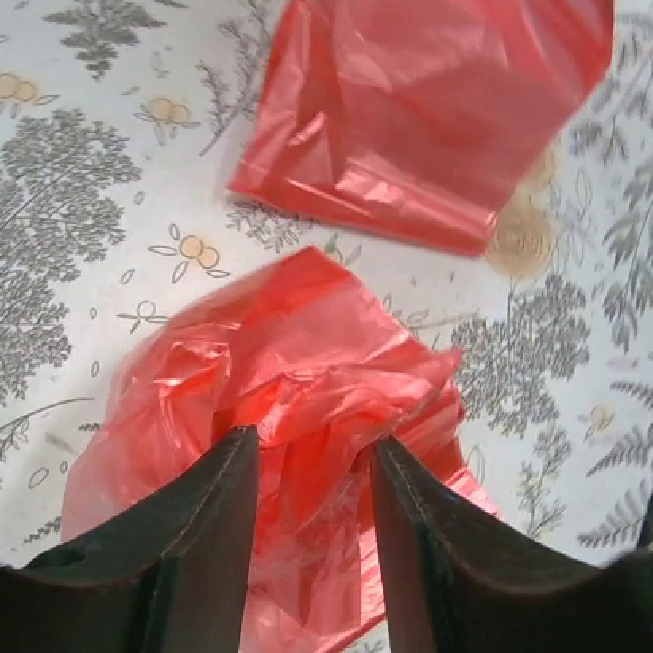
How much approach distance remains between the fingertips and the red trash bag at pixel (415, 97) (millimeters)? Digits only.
152
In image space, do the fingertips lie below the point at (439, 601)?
no
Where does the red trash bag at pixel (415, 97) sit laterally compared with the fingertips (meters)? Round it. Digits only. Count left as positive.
-0.04
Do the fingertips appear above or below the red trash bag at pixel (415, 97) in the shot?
below
